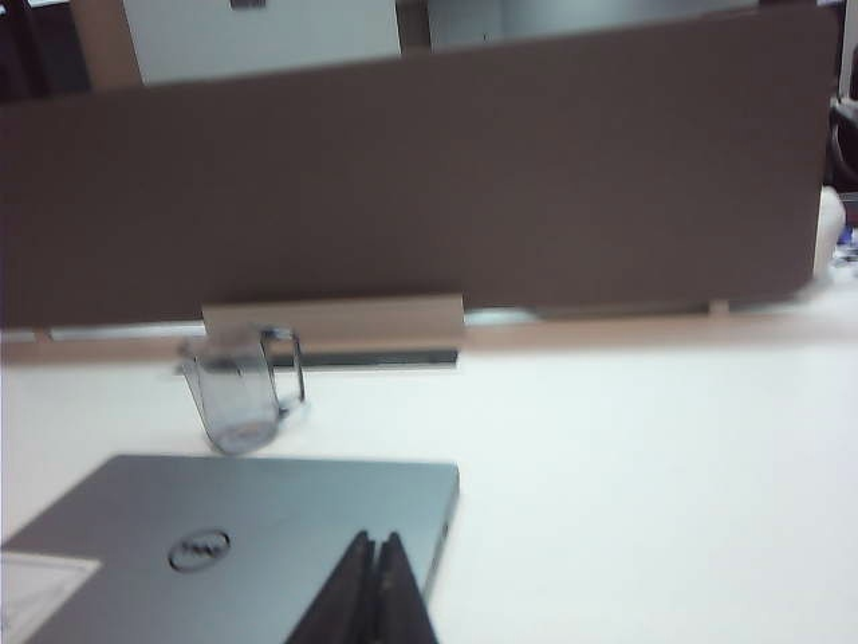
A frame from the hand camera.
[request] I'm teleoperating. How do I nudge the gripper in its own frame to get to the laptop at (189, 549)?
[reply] Left 16.7 centimetres; down 27.5 centimetres; forward 21.3 centimetres
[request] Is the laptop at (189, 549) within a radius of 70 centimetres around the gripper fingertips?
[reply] Yes
